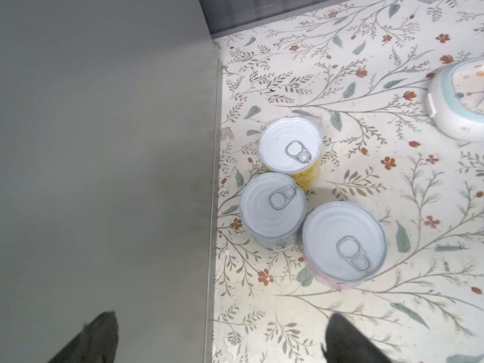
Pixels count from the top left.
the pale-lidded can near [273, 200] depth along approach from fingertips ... 0.18 m
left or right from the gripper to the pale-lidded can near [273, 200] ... right
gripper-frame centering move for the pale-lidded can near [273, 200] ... 0.06 m right; 0.05 m down
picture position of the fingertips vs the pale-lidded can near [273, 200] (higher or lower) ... lower
